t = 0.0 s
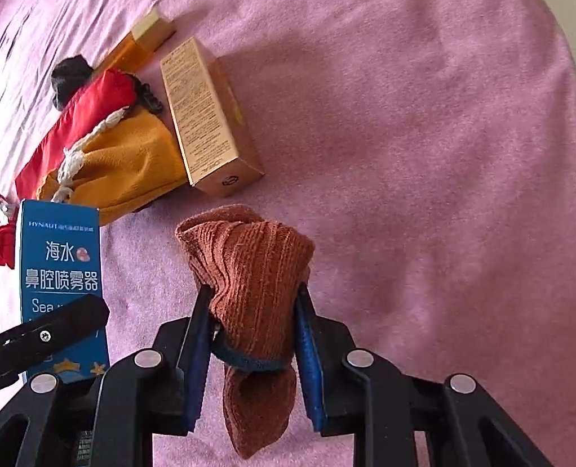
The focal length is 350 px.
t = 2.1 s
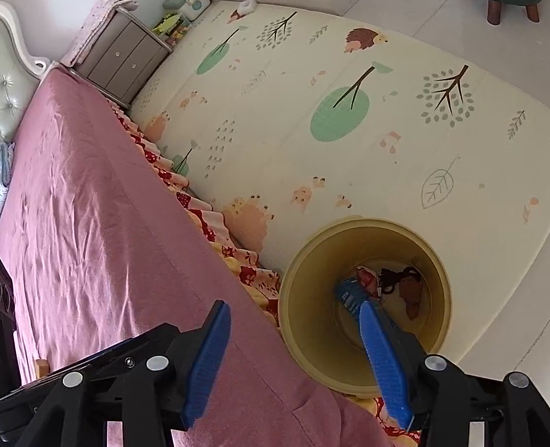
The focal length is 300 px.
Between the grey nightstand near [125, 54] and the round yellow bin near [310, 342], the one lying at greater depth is the grey nightstand.
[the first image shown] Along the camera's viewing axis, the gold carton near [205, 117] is 209 mm out.
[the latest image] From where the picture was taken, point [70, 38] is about 1243 mm away.
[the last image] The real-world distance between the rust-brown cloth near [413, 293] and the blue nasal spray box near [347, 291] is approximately 158 mm.
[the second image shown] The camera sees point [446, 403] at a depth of 60 mm.
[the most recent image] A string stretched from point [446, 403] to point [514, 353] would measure 717 mm.
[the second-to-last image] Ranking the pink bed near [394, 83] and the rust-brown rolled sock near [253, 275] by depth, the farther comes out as the pink bed.
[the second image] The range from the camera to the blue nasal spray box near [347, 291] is 686 mm.
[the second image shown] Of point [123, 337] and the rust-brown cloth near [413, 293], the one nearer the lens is point [123, 337].
